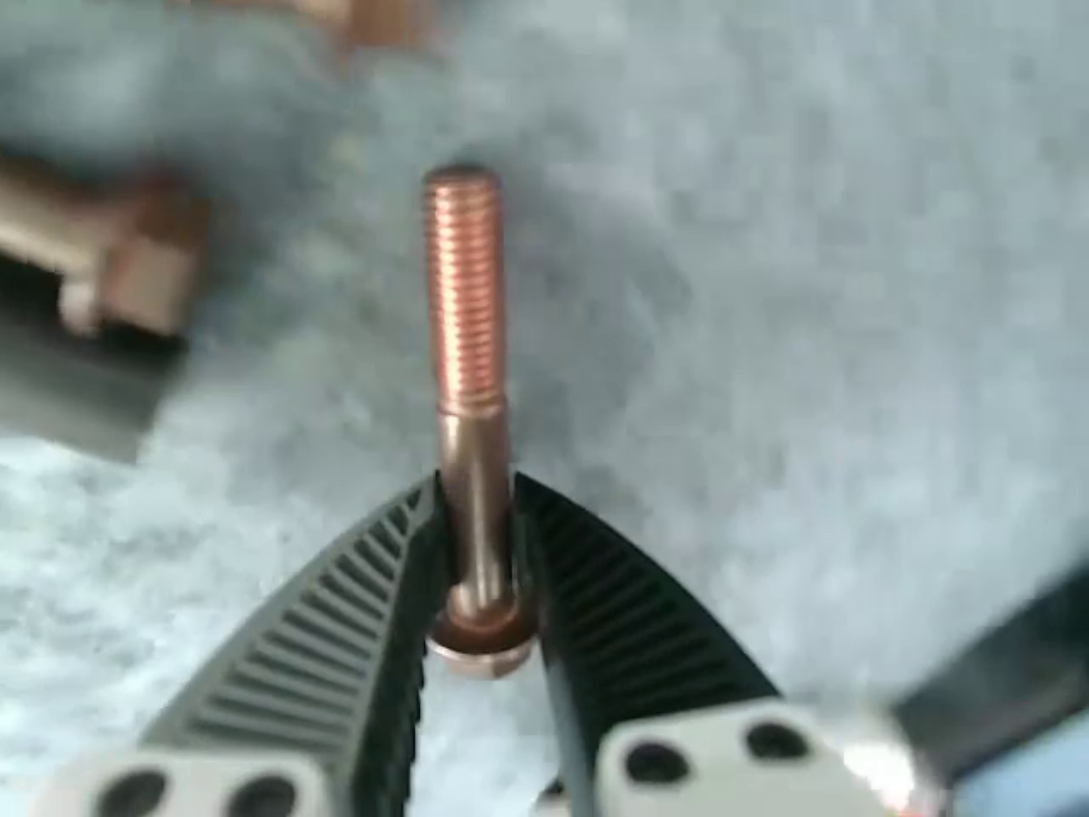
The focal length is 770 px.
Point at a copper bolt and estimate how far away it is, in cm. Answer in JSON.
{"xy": [465, 290], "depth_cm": 10.1}
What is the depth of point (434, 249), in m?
0.10
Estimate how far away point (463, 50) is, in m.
0.09
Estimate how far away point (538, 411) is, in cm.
12.1
